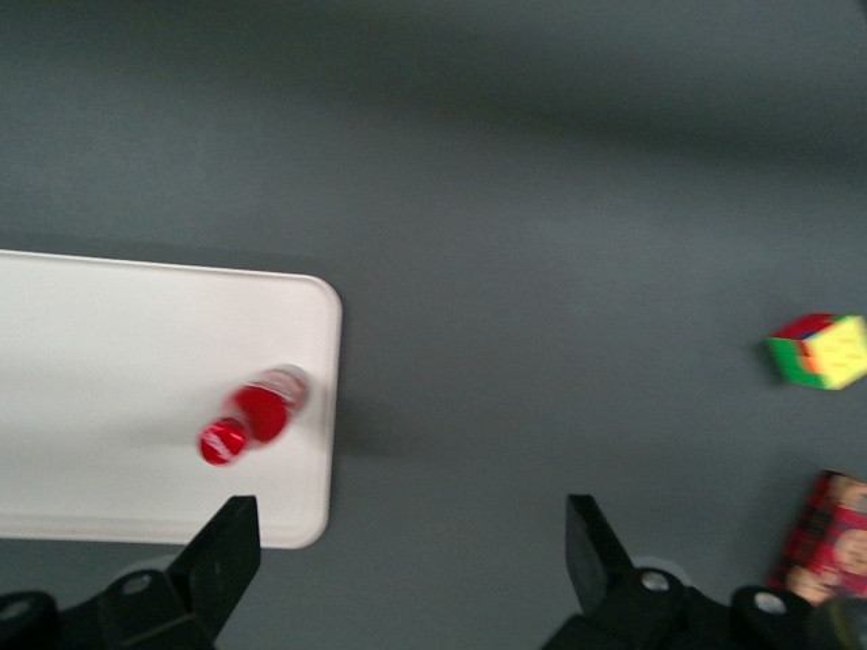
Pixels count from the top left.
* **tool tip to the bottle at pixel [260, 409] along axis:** 223 mm
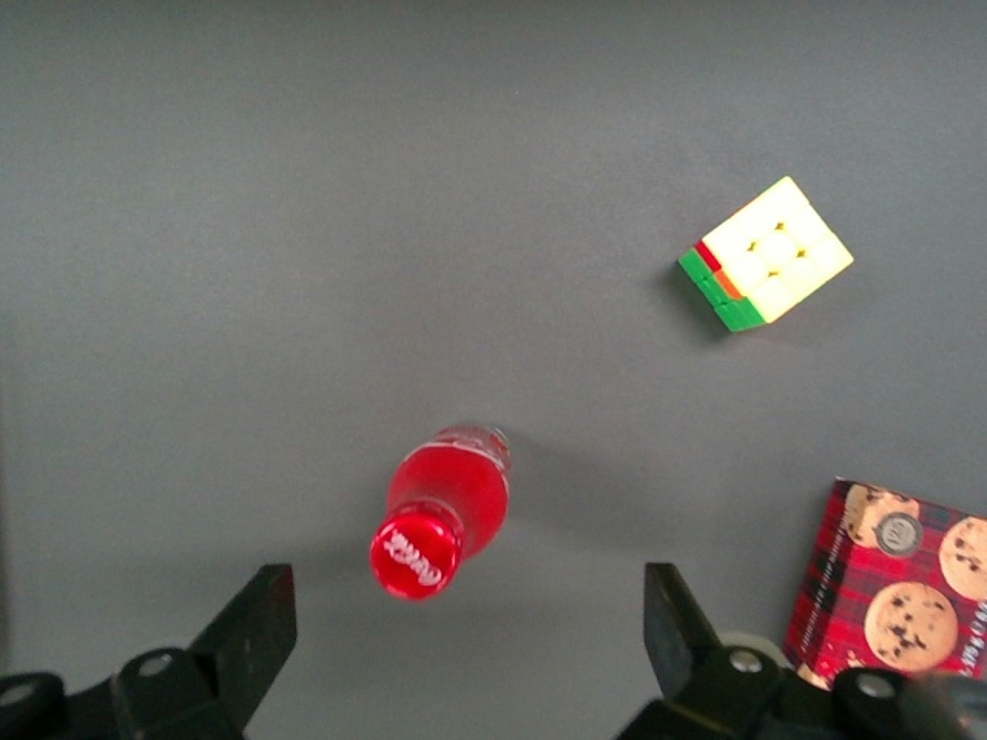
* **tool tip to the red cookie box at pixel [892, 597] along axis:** 152 mm
